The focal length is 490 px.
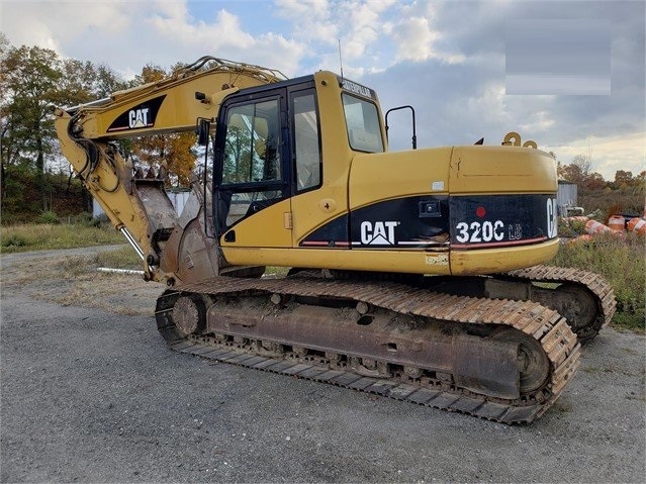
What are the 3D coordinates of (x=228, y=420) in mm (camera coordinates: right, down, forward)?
(-793, 1510, 4109)

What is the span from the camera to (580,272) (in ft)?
19.8

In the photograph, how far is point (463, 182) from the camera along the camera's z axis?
4168mm

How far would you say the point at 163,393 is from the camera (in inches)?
186

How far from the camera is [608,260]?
8.23 m

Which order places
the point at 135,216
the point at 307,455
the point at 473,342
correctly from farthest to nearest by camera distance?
the point at 135,216 → the point at 473,342 → the point at 307,455

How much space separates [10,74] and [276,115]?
119 ft

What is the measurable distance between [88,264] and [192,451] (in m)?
11.6

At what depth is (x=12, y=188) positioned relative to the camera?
33.8m

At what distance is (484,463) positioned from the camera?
338cm

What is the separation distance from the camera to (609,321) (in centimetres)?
601

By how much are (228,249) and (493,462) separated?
3523 millimetres

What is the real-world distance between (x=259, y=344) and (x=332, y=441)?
2.00 m

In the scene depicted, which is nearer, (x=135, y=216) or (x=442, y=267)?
(x=442, y=267)

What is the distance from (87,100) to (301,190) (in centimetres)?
3365

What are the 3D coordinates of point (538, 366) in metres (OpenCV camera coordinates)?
(1.74, 1.01, 3.94)

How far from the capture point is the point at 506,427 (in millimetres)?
3863

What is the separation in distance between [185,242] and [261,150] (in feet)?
6.19

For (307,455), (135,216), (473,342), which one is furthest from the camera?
(135,216)

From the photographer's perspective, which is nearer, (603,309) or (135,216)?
(603,309)

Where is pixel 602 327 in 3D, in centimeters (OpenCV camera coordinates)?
(341, 105, 595)

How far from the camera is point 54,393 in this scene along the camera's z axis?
4.82m

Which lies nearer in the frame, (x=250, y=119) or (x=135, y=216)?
(x=250, y=119)
